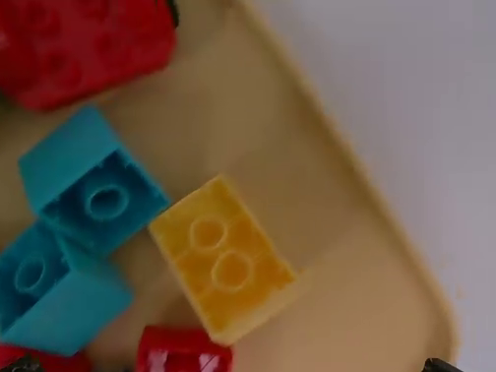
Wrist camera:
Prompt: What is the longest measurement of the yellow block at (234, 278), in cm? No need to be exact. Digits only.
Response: 5

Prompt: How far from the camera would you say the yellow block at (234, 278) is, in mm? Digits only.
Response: 123

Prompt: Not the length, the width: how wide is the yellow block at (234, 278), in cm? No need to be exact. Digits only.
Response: 3

